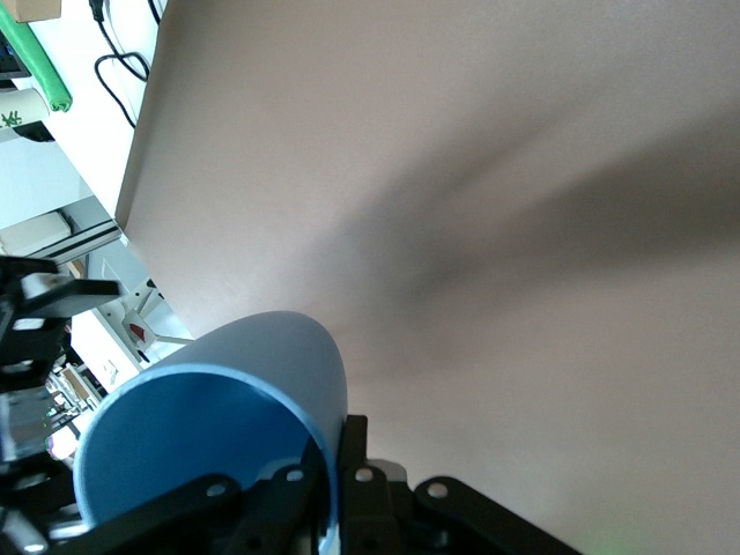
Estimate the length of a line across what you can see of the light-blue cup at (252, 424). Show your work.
Physical size ≈ 7.1 cm
Edge pixels: (99, 409), (340, 434)
Size in pixels = sqrt((340 - 99)^2 + (434 - 409)^2) = 242 px
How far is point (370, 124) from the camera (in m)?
0.44
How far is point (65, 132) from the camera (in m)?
1.03
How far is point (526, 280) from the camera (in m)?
0.42
